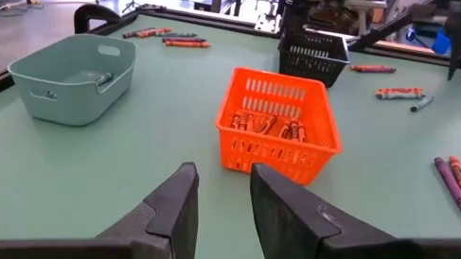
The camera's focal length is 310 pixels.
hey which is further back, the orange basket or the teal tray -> orange basket
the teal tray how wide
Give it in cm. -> 17.0
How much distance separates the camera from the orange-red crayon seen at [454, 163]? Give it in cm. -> 36.8
